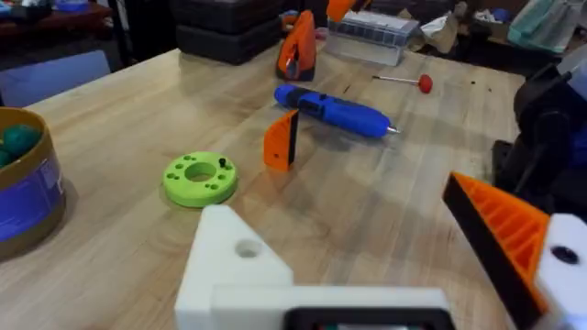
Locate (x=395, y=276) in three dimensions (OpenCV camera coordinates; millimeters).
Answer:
(105, 109, 335)

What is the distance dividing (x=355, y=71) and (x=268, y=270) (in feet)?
2.318

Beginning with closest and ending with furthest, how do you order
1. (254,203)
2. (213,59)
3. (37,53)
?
(254,203) < (213,59) < (37,53)

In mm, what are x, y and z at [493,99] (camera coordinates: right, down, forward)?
(423, -143, 695)

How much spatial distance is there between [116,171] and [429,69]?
71.8cm

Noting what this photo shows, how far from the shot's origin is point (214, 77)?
26.79 inches

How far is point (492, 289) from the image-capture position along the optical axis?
331 millimetres

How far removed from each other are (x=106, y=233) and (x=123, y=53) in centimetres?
243.0

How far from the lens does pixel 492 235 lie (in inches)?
7.14

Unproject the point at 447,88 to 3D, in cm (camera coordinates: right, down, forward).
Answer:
(33.8, -17.3, 72.3)

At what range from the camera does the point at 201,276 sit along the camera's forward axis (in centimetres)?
12.0

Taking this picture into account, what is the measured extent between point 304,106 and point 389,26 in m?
0.365

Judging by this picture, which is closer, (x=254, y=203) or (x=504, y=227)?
(x=504, y=227)

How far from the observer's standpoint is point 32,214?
0.310 metres

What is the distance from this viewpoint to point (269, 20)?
2.660 ft

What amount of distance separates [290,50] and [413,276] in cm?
47.6

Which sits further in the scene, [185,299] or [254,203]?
[254,203]

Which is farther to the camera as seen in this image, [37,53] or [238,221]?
[37,53]

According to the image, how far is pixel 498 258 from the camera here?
17.2cm

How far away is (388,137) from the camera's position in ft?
1.788

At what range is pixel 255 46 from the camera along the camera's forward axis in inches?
30.31

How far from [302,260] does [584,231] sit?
0.777 ft

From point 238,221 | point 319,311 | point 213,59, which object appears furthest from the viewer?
point 213,59
